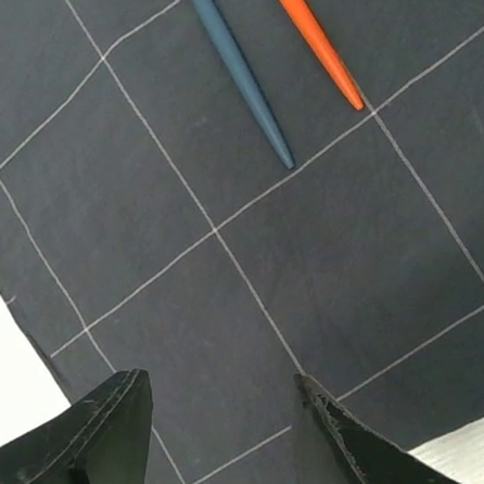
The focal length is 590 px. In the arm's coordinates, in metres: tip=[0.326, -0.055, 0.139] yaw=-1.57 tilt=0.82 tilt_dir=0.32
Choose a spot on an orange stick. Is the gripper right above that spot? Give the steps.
Orange stick: at (329, 55)
Going straight down, the gripper lands at: (316, 324)
Gap right in the image ~ 0.003 m
Gap up in the image ~ 0.116 m
Image right, in the arm's axes = (cos(yaw), sin(yaw)) = (cos(-1.57), sin(-1.57)) = (0.001, -1.000)
Image up, in the arm's axes = (-sin(yaw), cos(yaw)) = (1.000, 0.001)
Move = gap right * image right + gap up * image up = 0.003 * (0.001, -1.000) + 0.116 * (1.000, 0.001) = (0.116, -0.003) m
New position = tip + move = (0.326, -0.055) + (0.116, -0.003) = (0.442, -0.058) m
Distance to move = sqrt(0.116**2 + (-0.003)**2) = 0.116 m
Lined up (within 0.02 m)? 0.116 >= 0.02, so no
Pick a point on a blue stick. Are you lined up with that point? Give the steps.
Blue stick: at (218, 30)
Going straight down, the gripper lands at: (316, 324)
Gap right in the image ~ -0.046 m
Gap up in the image ~ 0.131 m
Image right, in the arm's axes = (cos(yaw), sin(yaw)) = (cos(-1.57), sin(-1.57)) = (0.001, -1.000)
Image up, in the arm's axes = (-sin(yaw), cos(yaw)) = (1.000, 0.001)
Move = gap right * image right + gap up * image up = -0.046 * (0.001, -1.000) + 0.131 * (1.000, 0.001) = (0.131, 0.046) m
New position = tip + move = (0.326, -0.055) + (0.131, 0.046) = (0.457, -0.009) m
Distance to move = sqrt(0.131**2 + 0.046**2) = 0.139 m
Lined up (within 0.02 m)? 0.139 >= 0.02, so no
